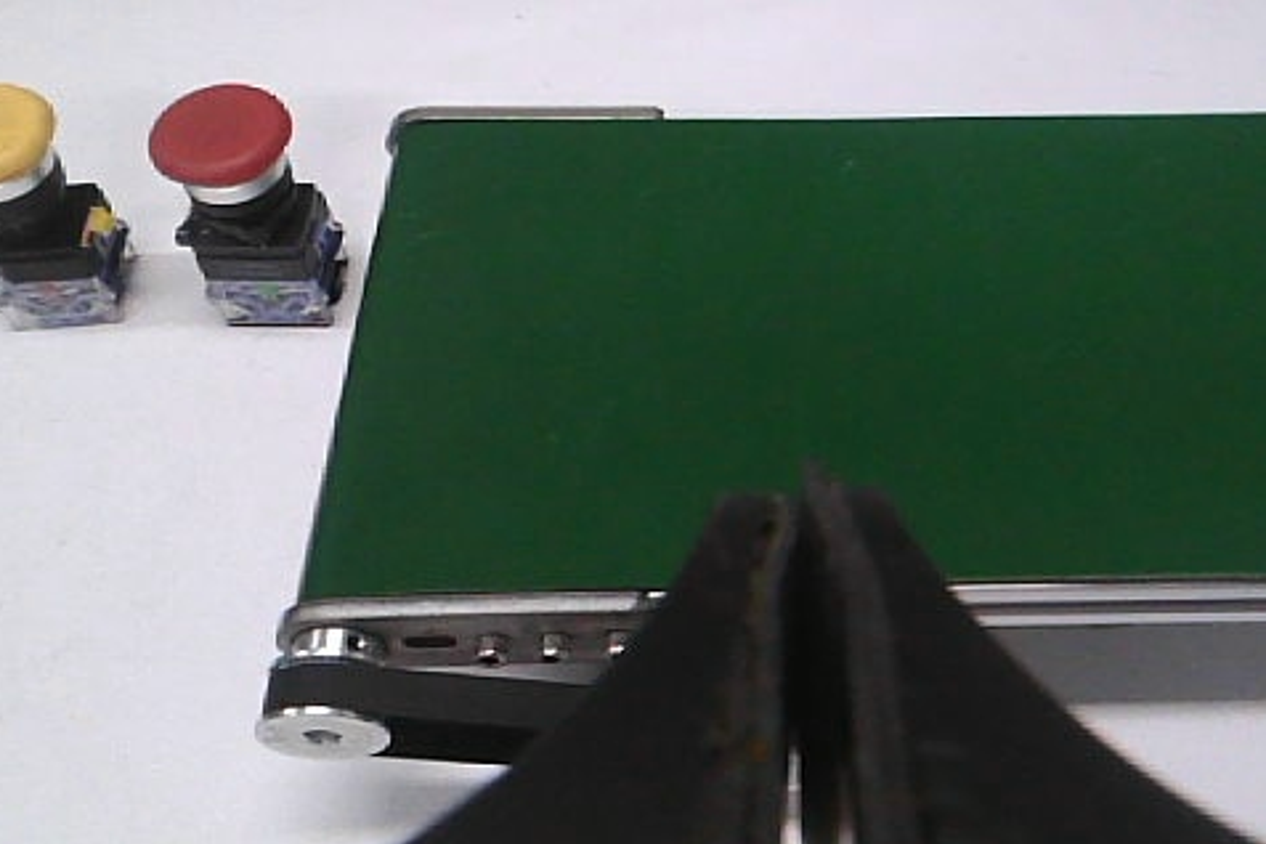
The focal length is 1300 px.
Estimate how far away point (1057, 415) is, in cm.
32.2
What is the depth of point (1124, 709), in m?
0.35
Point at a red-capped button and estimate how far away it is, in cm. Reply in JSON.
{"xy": [218, 136], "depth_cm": 36.6}
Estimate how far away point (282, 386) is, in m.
0.40
